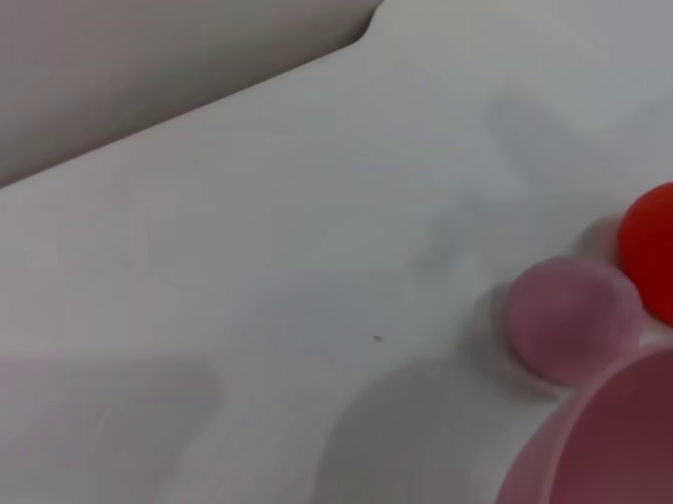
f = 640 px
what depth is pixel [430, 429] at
Depth: 293 mm.
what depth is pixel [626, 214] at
Depth: 366 mm.
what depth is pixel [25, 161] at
Depth: 343 mm.
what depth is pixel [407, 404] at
Depth: 298 mm.
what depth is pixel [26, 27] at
Depth: 280 mm.
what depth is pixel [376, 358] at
Depth: 307 mm.
